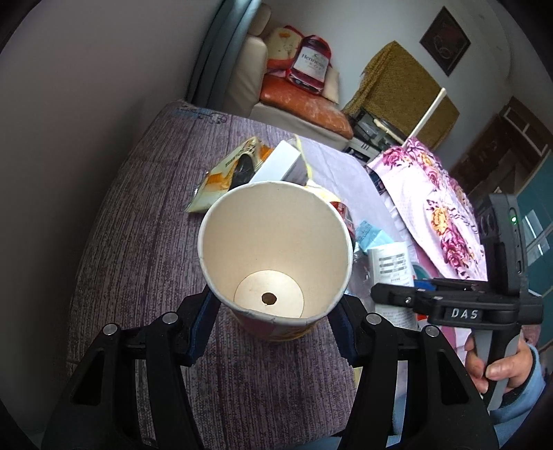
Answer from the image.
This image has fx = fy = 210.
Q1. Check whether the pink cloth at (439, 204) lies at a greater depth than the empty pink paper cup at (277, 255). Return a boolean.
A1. true

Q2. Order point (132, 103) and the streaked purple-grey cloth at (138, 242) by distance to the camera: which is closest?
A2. The streaked purple-grey cloth at (138, 242) is the nearer one.

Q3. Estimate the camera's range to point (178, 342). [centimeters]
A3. 6.6 cm.

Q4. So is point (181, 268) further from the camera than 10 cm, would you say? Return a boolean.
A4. true

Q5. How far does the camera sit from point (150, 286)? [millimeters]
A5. 188 mm, roughly.

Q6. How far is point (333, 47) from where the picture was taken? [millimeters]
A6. That's 1194 mm.

